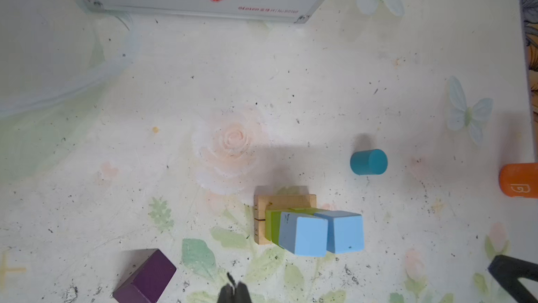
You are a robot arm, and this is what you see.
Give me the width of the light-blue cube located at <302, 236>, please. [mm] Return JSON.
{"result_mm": 40}

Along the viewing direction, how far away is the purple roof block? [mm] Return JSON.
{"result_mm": 214}

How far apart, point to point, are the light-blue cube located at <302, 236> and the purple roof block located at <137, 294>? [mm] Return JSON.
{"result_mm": 156}

